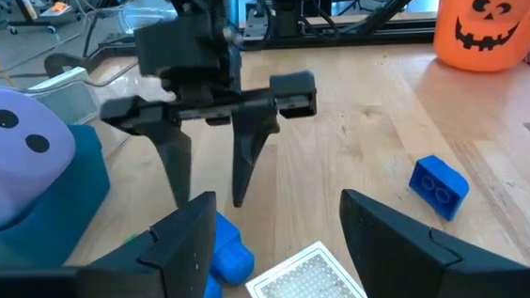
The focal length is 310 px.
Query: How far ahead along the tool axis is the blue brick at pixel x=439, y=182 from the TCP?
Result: approximately 13.3 centimetres
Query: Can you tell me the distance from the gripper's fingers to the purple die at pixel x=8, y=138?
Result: approximately 21.1 centimetres
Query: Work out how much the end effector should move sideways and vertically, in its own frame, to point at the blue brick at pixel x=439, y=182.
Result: 15.0 centimetres to the right; 6.0 centimetres down
